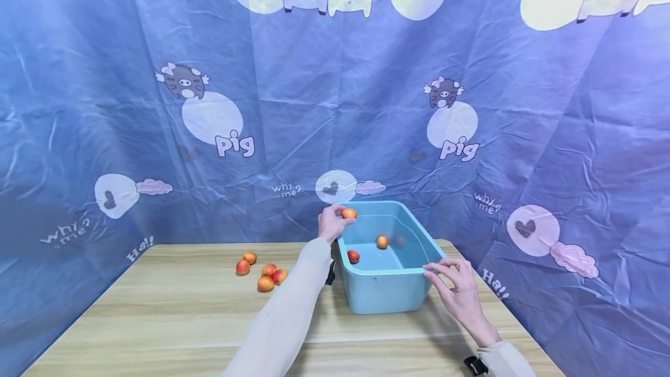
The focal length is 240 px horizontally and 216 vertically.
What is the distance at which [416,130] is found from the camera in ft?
2.135

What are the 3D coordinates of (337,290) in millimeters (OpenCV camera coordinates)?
(20, 297, 640)

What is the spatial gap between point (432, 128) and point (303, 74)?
36.8 cm

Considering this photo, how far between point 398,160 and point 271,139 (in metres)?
0.357

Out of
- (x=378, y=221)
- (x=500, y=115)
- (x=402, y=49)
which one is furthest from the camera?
(x=378, y=221)

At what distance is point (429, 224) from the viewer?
32.70 inches

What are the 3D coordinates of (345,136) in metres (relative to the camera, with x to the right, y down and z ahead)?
(0.044, -0.158, 0.658)

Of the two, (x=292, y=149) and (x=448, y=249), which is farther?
(x=448, y=249)

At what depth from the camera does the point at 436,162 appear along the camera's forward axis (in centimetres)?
72.1

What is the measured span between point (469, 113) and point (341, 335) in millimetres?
670

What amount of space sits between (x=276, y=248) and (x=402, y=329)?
43.3 centimetres

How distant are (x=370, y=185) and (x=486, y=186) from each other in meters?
0.323

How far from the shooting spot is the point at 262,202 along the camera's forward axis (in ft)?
2.400

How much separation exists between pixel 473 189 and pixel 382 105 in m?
0.390

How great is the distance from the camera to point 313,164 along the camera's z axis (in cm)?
68.0

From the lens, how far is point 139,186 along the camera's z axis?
66.2 cm

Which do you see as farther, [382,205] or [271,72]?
[382,205]

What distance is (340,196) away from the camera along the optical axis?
29.40 inches

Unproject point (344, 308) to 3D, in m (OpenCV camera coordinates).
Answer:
(0.036, 0.323, 0.587)

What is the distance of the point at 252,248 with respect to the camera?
2.484ft

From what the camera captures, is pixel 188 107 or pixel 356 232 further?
pixel 356 232

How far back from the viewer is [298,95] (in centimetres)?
57.9

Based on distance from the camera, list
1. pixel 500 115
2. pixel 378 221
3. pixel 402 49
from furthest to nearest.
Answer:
pixel 378 221 → pixel 500 115 → pixel 402 49
